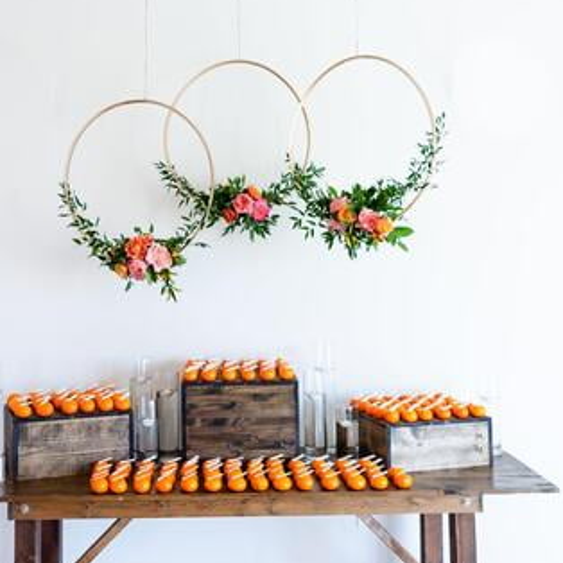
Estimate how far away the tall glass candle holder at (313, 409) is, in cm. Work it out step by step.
Opposite edges: (314, 367), (313, 451)
Physical size ~ 29.1 cm
Size in the image = sqrt((314 - 313)**2 + (451 - 367)**2) = 84 px
Focal length ~ 700 px
Distance from the camera = focal length * physical size / size in the image = 700 * 29.1 / 84 = 242.5 cm
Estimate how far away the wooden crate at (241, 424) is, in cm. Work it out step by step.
Opposite edges: (181, 420), (299, 418)
Physical size ~ 38.1 cm
Size in the image = sqrt((299 - 181)**2 + (420 - 418)**2) = 118 px
Distance from the camera = focal length * physical size / size in the image = 700 * 38.1 / 118 = 226.0 cm
